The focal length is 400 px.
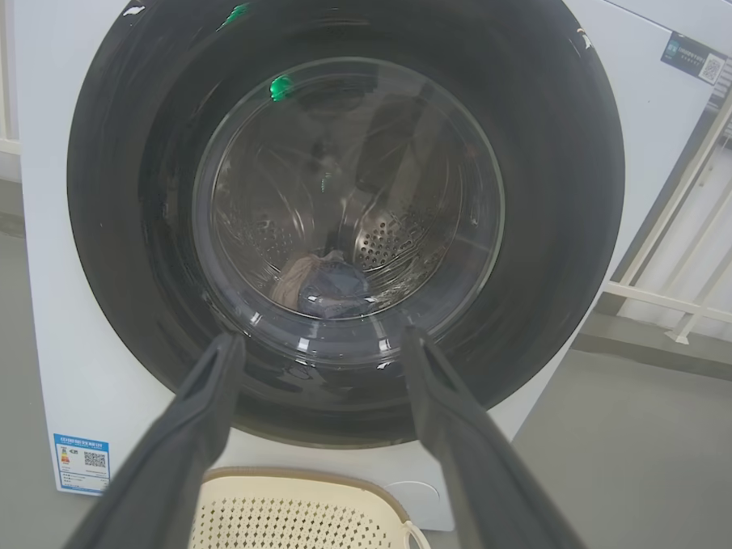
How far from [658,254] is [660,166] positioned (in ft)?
3.742

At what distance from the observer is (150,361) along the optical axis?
373mm

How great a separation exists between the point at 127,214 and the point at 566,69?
36.2 centimetres

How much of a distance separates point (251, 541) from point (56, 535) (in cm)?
24.8

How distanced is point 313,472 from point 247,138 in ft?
1.334

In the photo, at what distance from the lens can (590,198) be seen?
34.4 centimetres

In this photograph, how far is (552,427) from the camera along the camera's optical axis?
949mm

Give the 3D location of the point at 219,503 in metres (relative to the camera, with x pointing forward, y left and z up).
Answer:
(0.469, 0.178, -0.280)

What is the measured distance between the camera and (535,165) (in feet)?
1.122

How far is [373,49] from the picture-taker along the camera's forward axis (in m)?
0.296

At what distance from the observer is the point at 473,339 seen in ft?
1.367

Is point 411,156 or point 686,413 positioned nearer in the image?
point 411,156

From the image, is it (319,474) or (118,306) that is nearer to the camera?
(118,306)

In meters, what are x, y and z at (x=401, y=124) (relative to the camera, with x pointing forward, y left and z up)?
(0.357, -0.032, 0.134)

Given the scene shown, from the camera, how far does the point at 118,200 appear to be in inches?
12.12

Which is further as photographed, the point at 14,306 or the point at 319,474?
the point at 14,306

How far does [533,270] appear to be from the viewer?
1.248 feet
